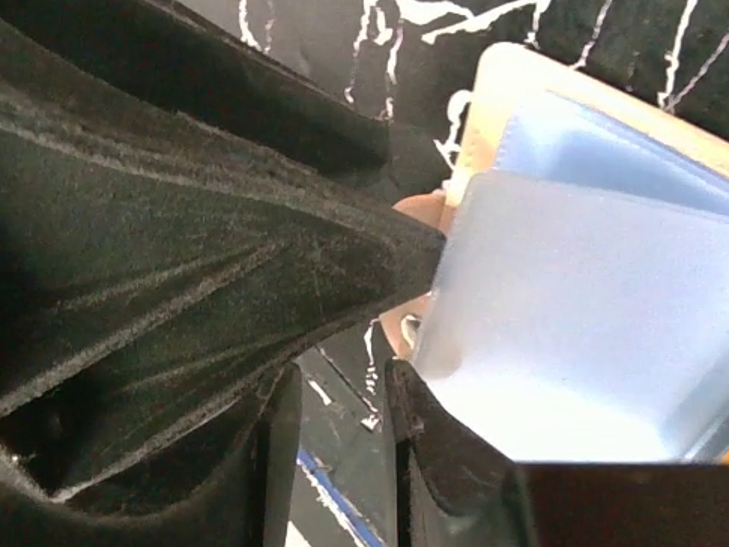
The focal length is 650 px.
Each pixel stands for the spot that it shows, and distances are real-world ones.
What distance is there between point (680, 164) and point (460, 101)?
55 millimetres

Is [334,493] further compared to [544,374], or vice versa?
[334,493]

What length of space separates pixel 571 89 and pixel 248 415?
0.087m

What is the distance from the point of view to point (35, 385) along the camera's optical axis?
89 mm

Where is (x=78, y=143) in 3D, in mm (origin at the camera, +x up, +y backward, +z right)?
(15, -74, -32)

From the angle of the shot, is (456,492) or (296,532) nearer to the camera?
(456,492)

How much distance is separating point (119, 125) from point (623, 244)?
0.295 ft

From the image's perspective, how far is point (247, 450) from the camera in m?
0.100

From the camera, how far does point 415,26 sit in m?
0.154

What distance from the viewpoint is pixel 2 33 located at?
7.2cm

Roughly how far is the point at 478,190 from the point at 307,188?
0.048m

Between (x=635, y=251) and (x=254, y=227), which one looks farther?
(x=635, y=251)

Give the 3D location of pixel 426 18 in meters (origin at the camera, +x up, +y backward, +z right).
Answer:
(0.058, -0.151, 0.014)

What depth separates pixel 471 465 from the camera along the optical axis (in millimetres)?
82

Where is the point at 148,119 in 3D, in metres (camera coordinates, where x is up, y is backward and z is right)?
(0.020, -0.084, -0.028)

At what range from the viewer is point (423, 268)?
0.117 metres

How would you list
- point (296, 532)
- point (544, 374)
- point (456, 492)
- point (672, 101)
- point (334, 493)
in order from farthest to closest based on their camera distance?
point (296, 532)
point (334, 493)
point (544, 374)
point (672, 101)
point (456, 492)

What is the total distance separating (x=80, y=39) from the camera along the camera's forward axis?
0.114 m

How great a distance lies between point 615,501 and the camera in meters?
0.032

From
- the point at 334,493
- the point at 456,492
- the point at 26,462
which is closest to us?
the point at 456,492

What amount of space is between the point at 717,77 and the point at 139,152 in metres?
0.096

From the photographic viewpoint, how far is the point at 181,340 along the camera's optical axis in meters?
0.108

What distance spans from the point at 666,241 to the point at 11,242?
0.347ft
